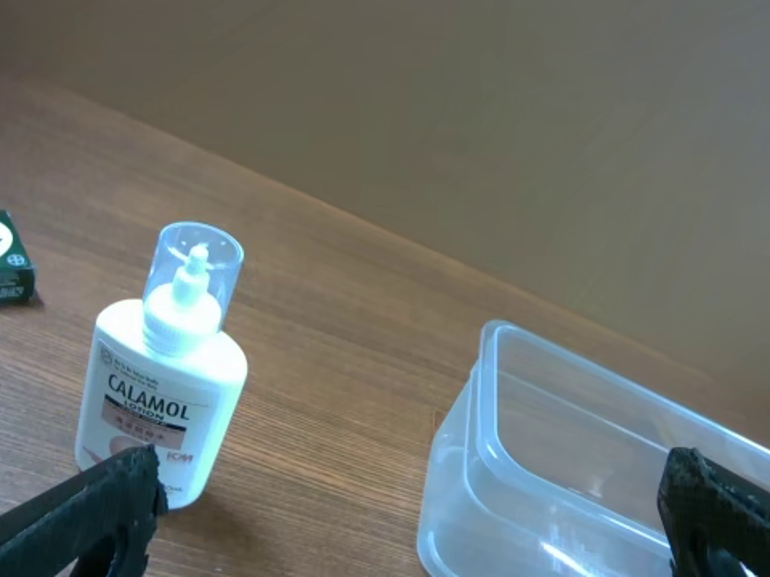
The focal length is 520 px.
Operator: Please indicate whether the container located at column 557, row 438 is to the right or left of the gripper jaws in the image.
Robot: Right.
Operator: Please indicate whether the robot's gripper is to the left or right of the small white Calamol bottle in the image.
Robot: Right.
Operator: Quick one: is the small white Calamol bottle closer to the lens than the container located at column 557, row 438, or farther?
Robot: Closer.
